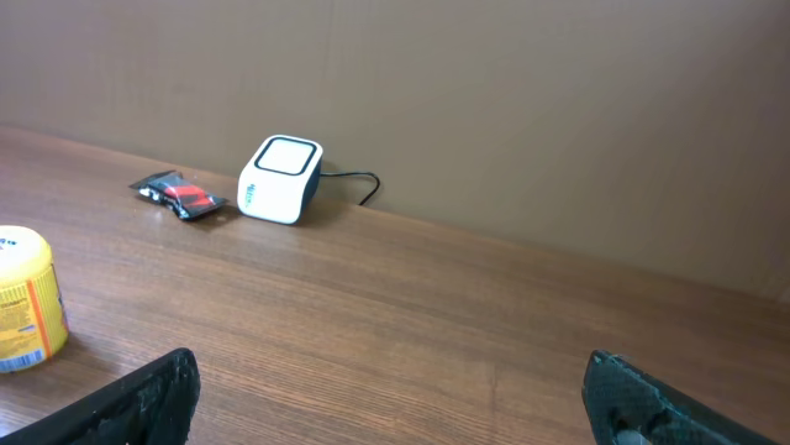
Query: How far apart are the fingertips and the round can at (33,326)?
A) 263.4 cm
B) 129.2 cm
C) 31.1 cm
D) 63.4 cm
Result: C
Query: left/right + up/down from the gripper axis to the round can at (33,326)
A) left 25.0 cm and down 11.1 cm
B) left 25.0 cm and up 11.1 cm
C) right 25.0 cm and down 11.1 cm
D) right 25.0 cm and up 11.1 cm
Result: A
